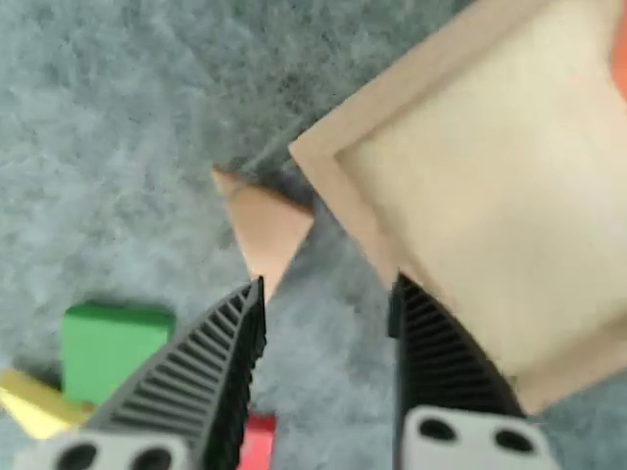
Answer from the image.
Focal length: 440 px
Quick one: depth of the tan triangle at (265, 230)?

5.5 inches.

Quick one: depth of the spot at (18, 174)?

5.8 inches.

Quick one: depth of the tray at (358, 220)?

5.7 inches.

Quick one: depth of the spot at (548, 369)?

6.2 inches.

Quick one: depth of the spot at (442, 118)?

5.3 inches.

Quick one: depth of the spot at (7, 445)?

7.2 inches.

